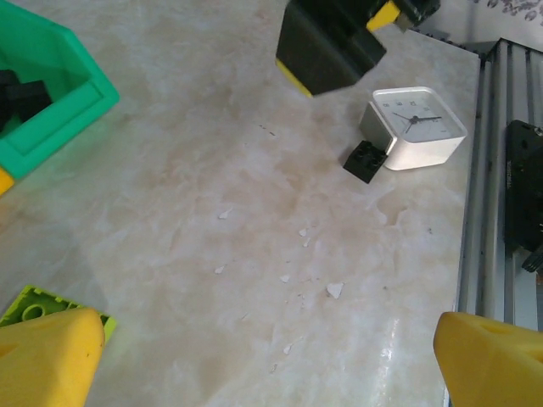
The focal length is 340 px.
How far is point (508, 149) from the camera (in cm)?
39.7
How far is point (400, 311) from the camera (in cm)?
27.6
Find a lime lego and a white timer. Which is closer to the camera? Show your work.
Lime lego: pixel (29, 308), depth: about 22.0 cm
White timer: pixel (415, 126), depth: about 35.1 cm
Compare the depths: 22.0 < 35.1
Answer: lime lego
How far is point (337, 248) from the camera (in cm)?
29.9
